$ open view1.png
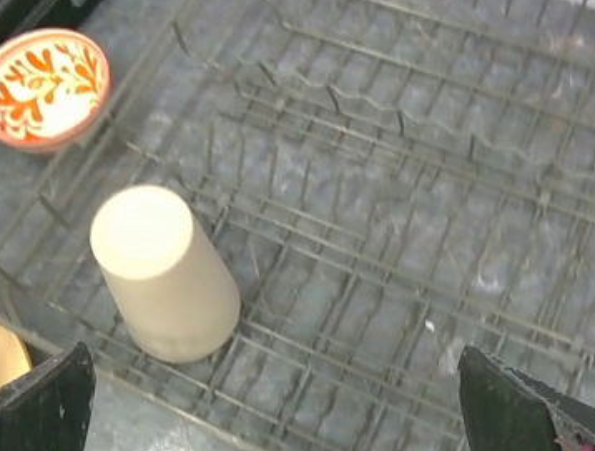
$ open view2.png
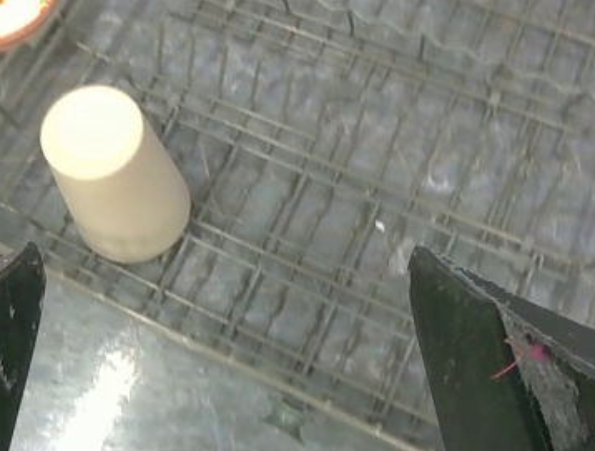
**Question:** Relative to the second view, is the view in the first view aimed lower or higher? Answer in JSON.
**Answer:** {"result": "higher"}

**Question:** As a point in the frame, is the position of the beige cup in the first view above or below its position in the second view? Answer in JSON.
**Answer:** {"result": "below"}

